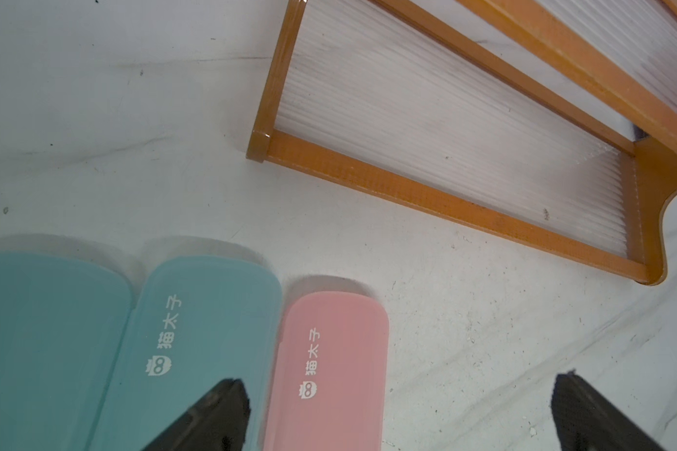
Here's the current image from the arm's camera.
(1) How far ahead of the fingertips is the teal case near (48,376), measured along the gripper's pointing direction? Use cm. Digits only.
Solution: 3.8
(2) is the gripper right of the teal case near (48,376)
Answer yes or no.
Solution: yes
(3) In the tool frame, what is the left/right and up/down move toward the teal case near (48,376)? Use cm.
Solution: 15.5 to the left, 4.5 down
